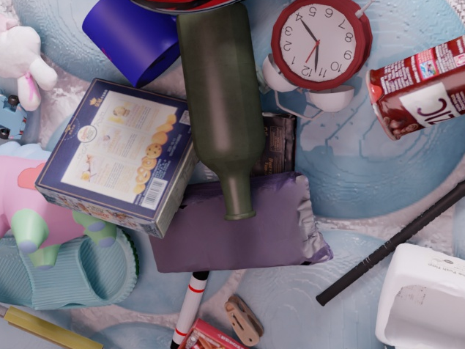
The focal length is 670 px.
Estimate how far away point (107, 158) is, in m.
0.69
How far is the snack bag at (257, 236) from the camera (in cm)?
71.4
